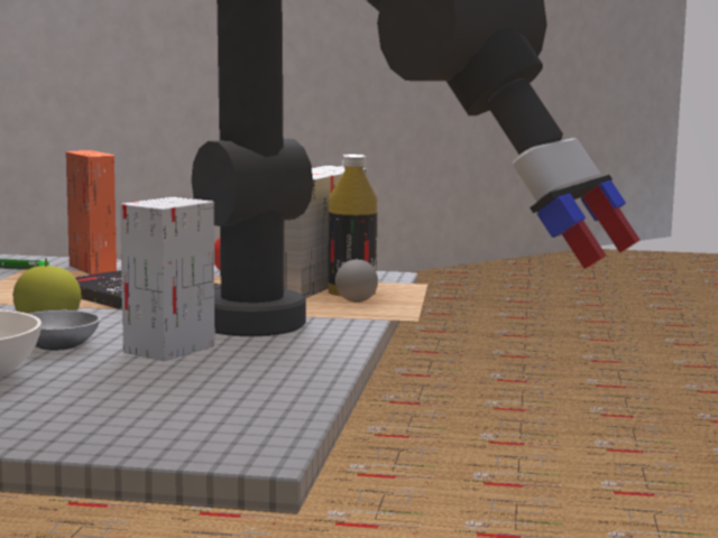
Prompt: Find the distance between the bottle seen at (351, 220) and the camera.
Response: Depth: 1.55 m.

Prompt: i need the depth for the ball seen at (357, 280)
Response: Maybe 1.51 m.

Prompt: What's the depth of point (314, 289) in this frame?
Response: It's about 1.58 m away.

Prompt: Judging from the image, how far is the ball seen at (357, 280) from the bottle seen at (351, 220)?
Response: Looks like 0.09 m.

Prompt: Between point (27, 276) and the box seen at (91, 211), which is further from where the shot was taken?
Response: I think the box seen at (91, 211).

